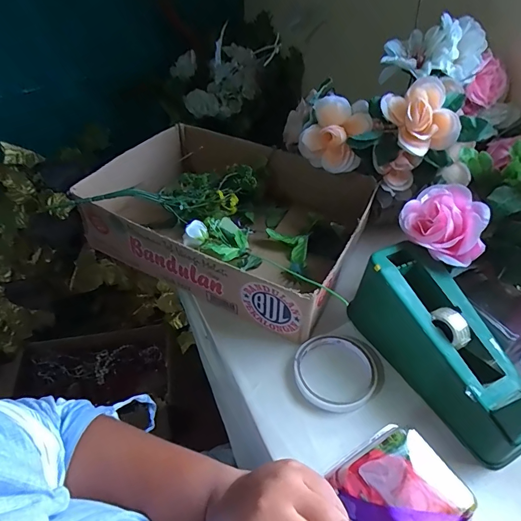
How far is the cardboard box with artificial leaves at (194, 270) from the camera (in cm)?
55.2
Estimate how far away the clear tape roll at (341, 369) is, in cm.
40.7
